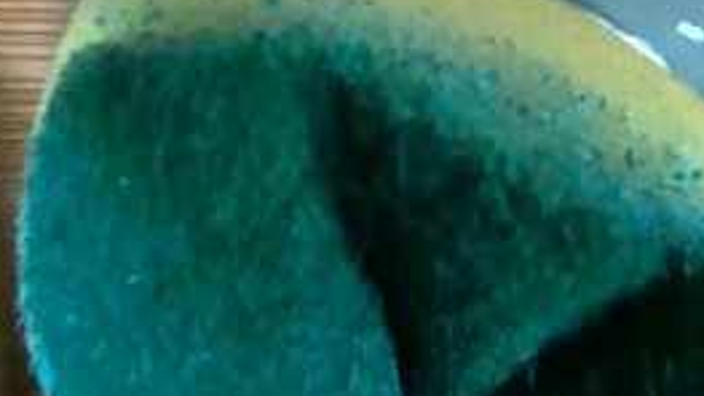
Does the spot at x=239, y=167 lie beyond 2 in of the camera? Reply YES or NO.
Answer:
YES
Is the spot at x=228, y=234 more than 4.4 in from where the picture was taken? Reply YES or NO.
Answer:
NO
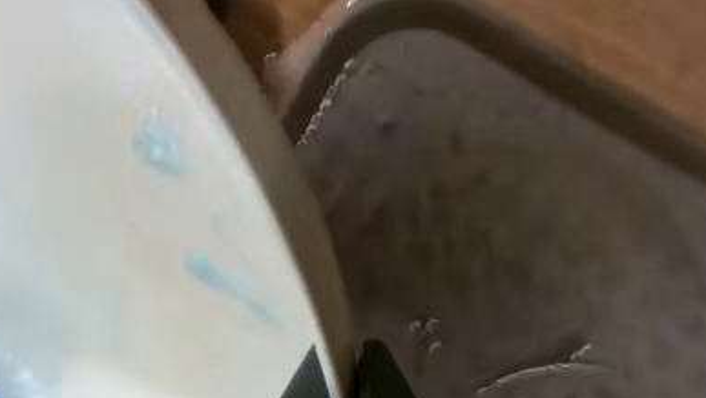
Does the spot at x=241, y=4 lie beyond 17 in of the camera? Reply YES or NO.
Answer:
NO
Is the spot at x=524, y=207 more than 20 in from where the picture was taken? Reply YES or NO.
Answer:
NO
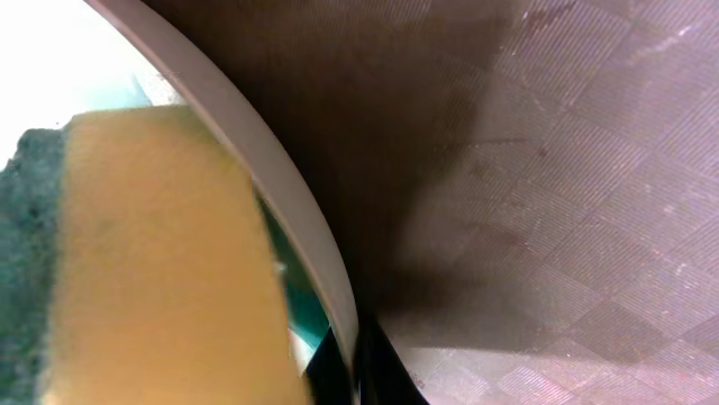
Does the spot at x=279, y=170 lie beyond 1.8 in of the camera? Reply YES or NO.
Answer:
YES
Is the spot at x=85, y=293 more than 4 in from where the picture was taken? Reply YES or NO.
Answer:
NO
